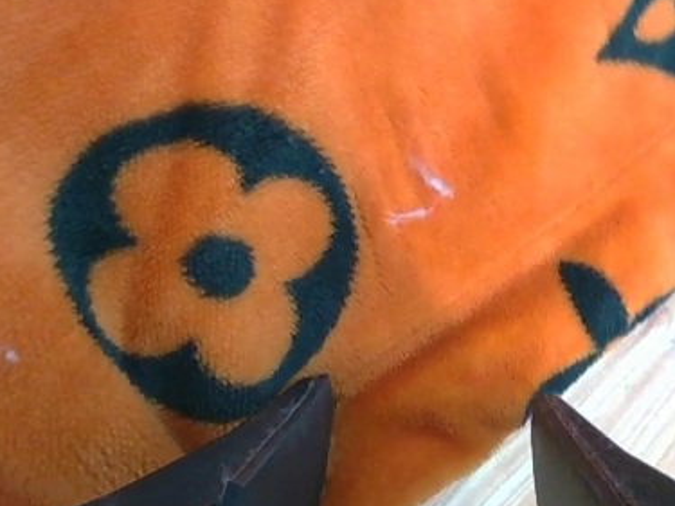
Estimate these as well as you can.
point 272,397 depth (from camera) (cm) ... 13.8
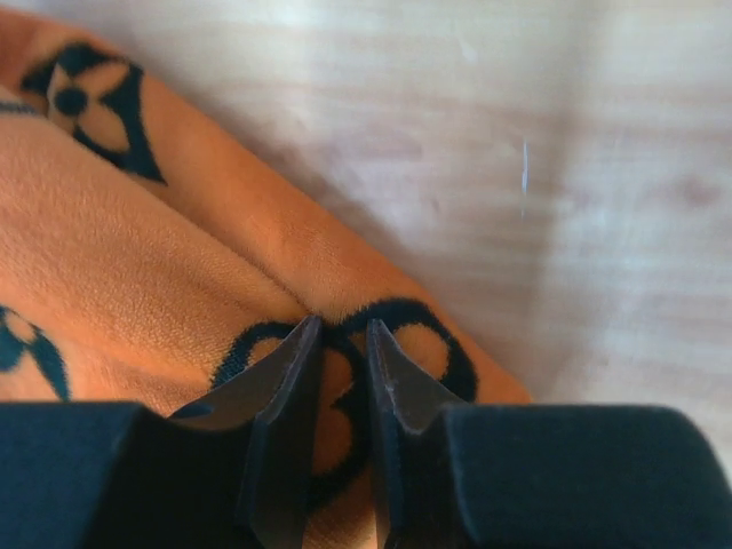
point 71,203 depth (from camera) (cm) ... 13.7
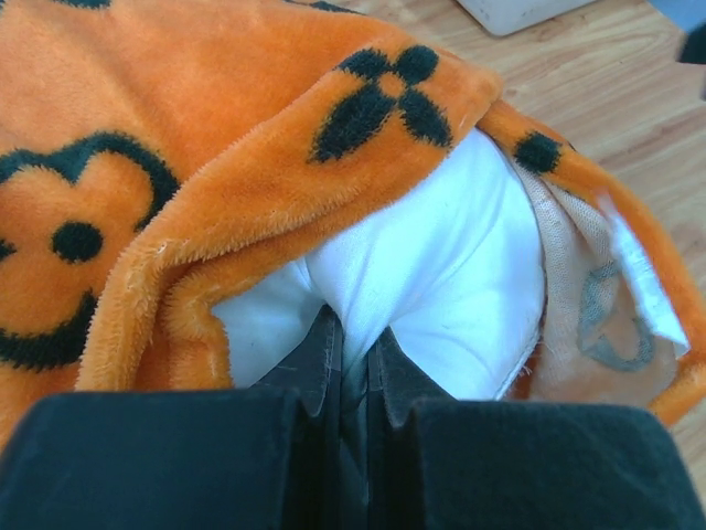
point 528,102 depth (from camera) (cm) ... 43.3
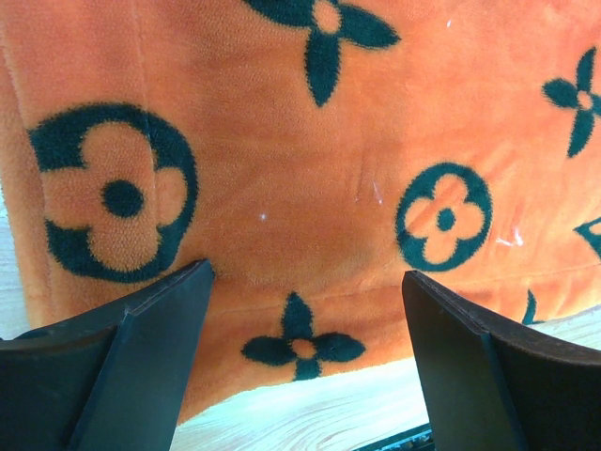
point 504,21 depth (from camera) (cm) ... 15.7
